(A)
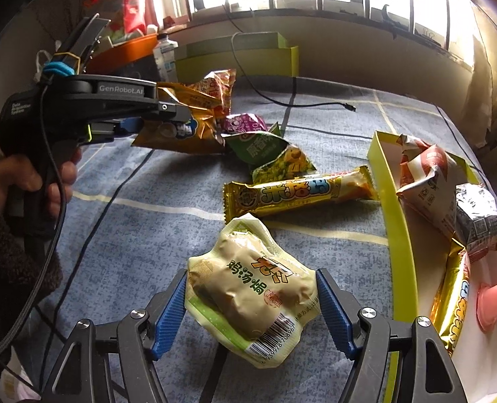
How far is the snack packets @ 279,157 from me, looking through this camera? 17.3 centimetres
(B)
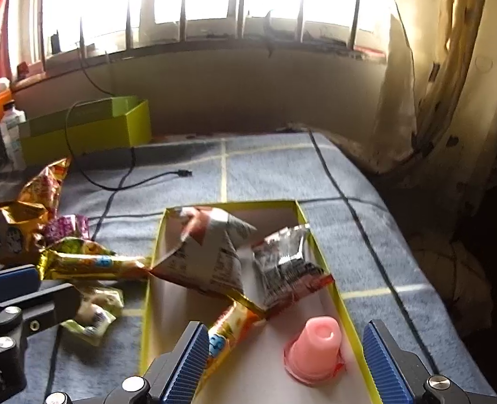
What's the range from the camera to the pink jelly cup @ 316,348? 16.9 centimetres
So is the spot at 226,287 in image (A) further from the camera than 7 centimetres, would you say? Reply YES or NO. YES
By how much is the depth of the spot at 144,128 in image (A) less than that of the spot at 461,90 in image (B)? 31.1 centimetres
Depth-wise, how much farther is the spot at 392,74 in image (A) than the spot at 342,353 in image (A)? 30.9 centimetres
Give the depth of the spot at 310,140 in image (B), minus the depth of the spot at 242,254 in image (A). 41.1 centimetres
